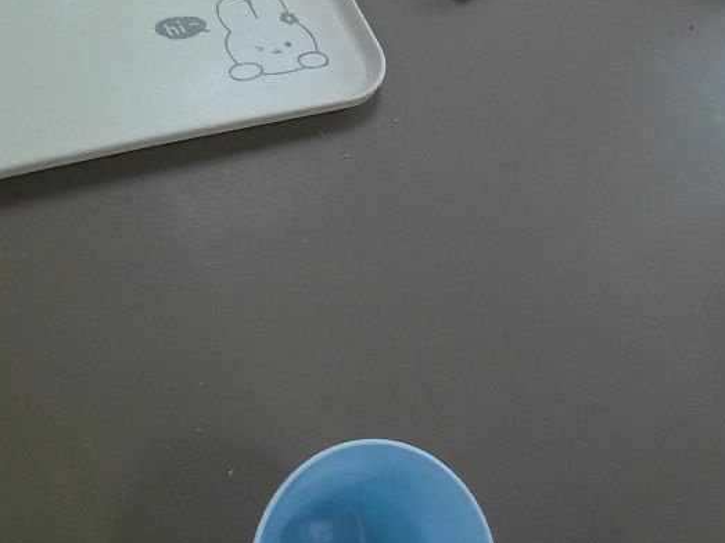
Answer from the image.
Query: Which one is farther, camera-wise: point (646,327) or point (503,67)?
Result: point (503,67)
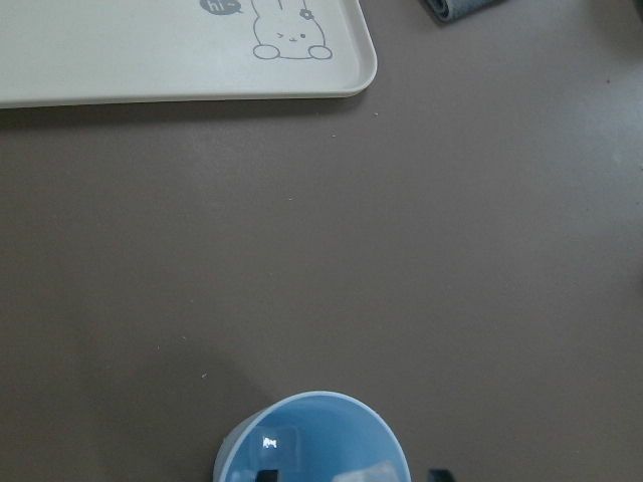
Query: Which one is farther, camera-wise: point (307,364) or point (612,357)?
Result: point (612,357)
